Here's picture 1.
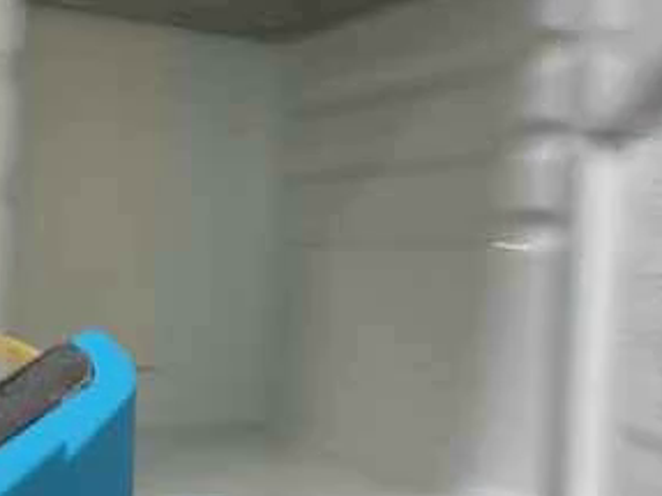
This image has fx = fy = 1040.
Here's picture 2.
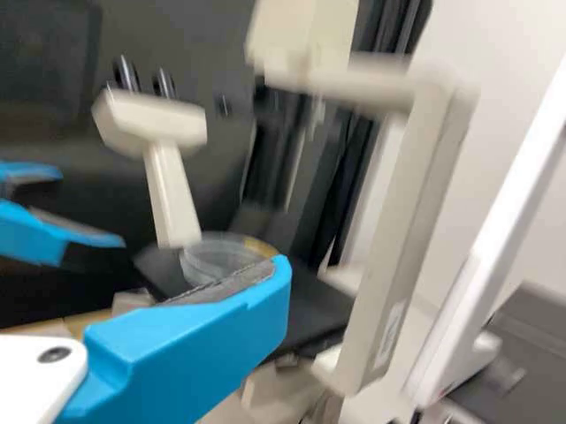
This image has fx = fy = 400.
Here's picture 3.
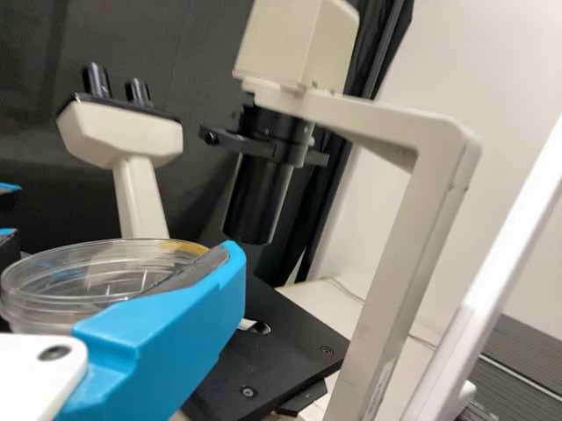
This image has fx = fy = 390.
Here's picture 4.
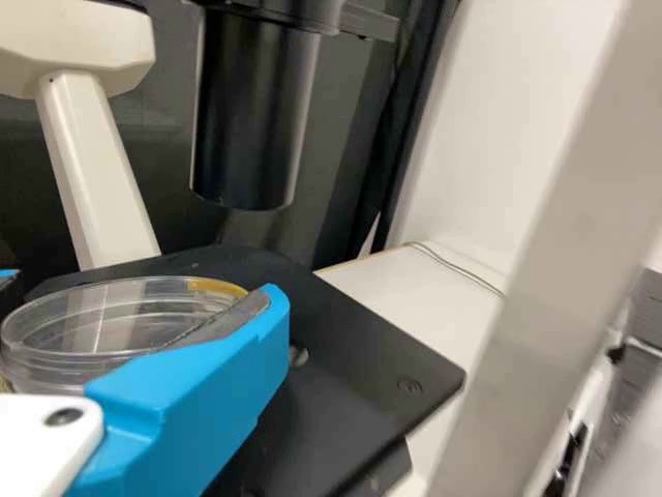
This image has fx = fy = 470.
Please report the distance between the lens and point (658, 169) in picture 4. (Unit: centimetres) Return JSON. {"estimate_cm": 10.4}
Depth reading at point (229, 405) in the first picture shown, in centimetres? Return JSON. {"estimate_cm": 70.4}
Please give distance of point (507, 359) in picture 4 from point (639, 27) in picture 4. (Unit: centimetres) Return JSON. {"estimate_cm": 8.9}
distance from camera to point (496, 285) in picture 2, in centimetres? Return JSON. {"estimate_cm": 29.5}
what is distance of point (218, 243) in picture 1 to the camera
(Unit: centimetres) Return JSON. {"estimate_cm": 69.1}
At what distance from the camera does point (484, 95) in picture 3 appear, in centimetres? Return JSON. {"estimate_cm": 78.4}
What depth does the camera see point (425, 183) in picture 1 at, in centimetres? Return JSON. {"estimate_cm": 57.9}
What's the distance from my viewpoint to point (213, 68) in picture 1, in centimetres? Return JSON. {"estimate_cm": 68.1}
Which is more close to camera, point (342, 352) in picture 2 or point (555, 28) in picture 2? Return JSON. {"estimate": "point (342, 352) in picture 2"}
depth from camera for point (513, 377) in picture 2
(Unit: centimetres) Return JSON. {"estimate_cm": 34.4}
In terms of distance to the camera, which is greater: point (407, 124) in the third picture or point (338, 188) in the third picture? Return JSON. {"estimate": "point (338, 188) in the third picture"}
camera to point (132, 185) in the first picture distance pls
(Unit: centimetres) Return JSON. {"estimate_cm": 65.3}
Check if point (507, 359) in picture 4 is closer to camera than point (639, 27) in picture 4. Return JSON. {"estimate": false}
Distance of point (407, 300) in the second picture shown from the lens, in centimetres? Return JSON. {"estimate_cm": 28.6}
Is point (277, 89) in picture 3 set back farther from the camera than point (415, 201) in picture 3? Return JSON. {"estimate": true}
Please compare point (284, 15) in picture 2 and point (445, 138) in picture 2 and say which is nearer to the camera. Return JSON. {"estimate": "point (445, 138) in picture 2"}
